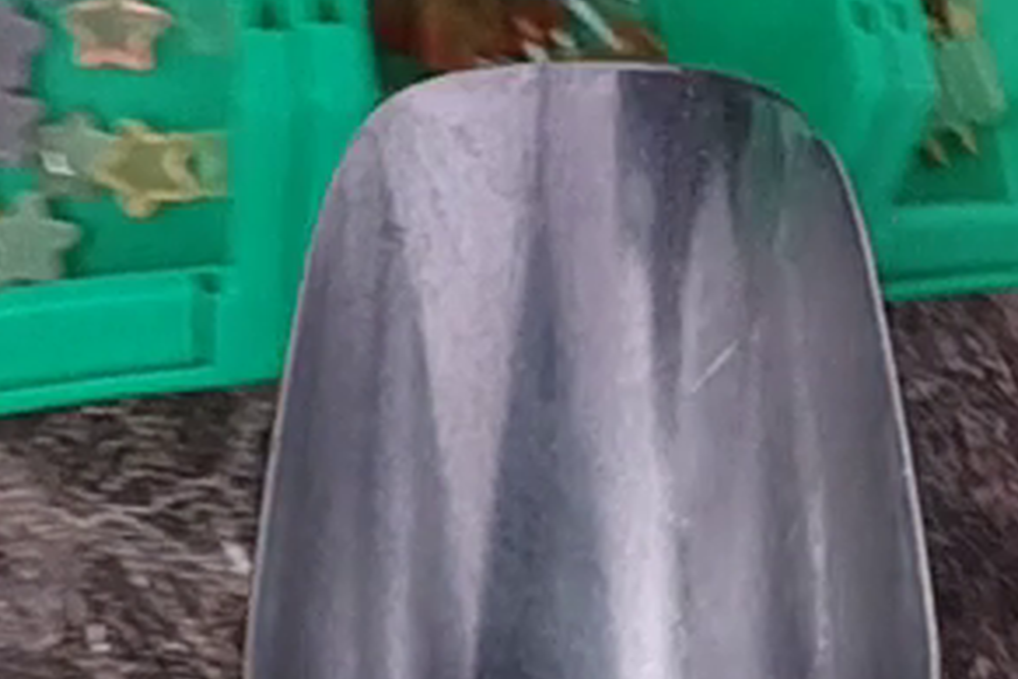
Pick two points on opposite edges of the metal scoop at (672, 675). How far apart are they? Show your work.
True size ≈ 5.8 cm
Opposite edges: (243, 675), (939, 675)
Size in the image = 939 - 243 = 696 px
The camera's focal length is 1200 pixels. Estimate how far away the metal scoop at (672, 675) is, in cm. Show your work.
Depth = focal length * true size / size in the image = 1200 * 5.8 / 696 = 10.0 cm
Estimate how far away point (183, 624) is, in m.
0.285
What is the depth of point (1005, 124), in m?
0.344
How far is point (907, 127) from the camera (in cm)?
24.4
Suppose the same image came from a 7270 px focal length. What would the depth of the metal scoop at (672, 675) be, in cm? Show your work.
Depth = focal length * true size / size in the image = 7270 * 5.8 / 696 = 60.6 cm
